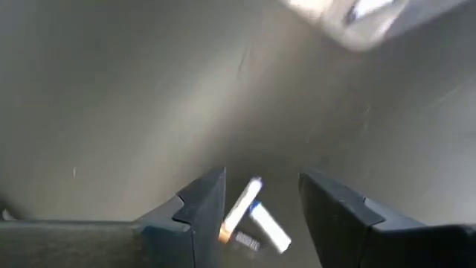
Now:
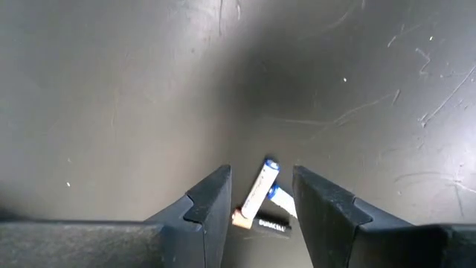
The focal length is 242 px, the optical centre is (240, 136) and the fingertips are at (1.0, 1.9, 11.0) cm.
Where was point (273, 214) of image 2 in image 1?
[249, 231]
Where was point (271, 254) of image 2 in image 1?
out of view
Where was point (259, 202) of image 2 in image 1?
[239, 215]
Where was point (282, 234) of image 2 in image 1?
[253, 252]
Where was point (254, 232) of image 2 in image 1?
[229, 248]
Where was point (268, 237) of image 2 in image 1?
[240, 256]
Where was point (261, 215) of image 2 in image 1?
[239, 230]
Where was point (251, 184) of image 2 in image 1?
[235, 198]
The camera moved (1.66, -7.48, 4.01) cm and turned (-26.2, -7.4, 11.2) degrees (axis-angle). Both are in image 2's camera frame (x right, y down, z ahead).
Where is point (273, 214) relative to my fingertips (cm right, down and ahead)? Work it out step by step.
Match in image 1: (249, 231)
Lens distortion: small
Without the rotation = (249, 231) rotated by (26.2, 7.4, -11.2) degrees = (286, 111)
Disparity in y = 111 - 214 = -103 px
Pixels from centre = 111 - 136 = -25 px
Depth = (focal length * move down - pixels from centre * move ahead) / disparity = (242 * (-7.48) - (-25) * 4.01) / (-103) = (-1810.16 - (-100.25)) / (-103) = -1709.91 / (-103) = 16.6 cm
Right of the camera = (x - centre x) * depth / focal length = (273 - 240) * 16.6 / 242 = 2.3 cm
Down from the camera = (y - centre y) * depth / focal length = (214 - 136) * 16.6 / 242 = 5.4 cm
Offset = (right, down, depth) - fingertips = (2.3, 5.4, 16.6) - (1.0, 1.9, 11.0) = (1.3, 3.5, 5.6) cm
Would closing now pinch that exact spot? no
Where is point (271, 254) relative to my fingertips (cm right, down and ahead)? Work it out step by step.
Match in image 1: out of view, so can't triangulate
Depth by eye: about 18.0 cm
Right of the camera = (x - centre x) * depth / focal length = (271 - 240) * 18.0 / 242 = 2.3 cm
Down from the camera = (y - centre y) * depth / focal length = (254 - 136) * 18.0 / 242 = 8.8 cm
Offset = (right, down, depth) - fingertips = (2.3, 8.8, 18.0) - (1.0, 1.9, 11.0) = (1.3, 6.9, 7.0) cm
Would closing now pinch that exact spot? no
